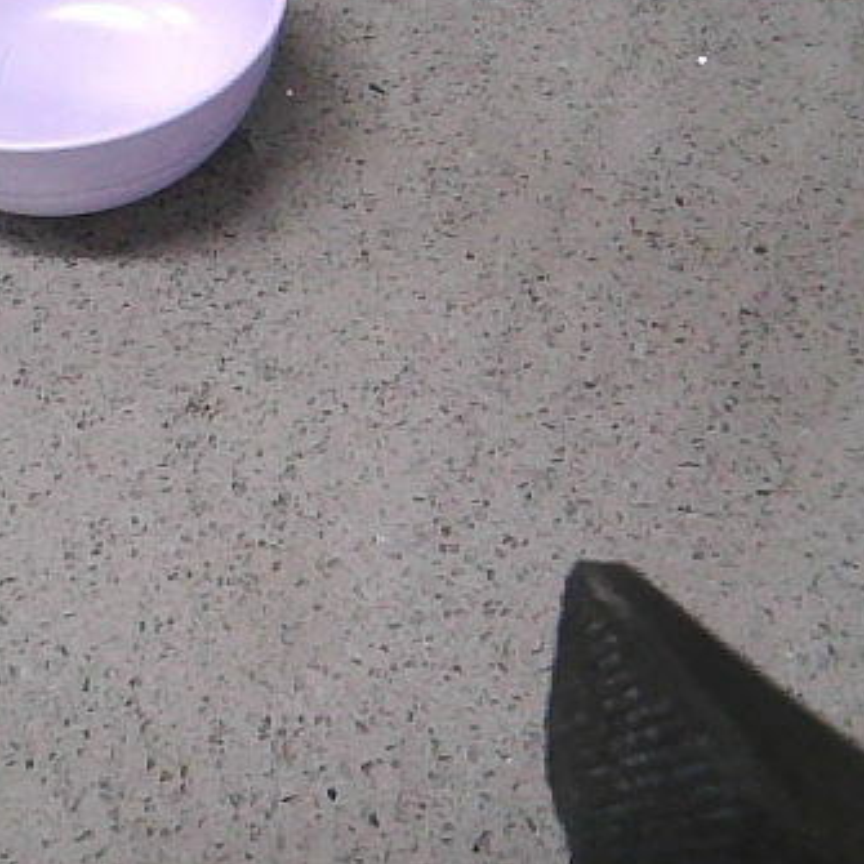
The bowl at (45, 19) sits 32 cm from the gripper's fingertips.
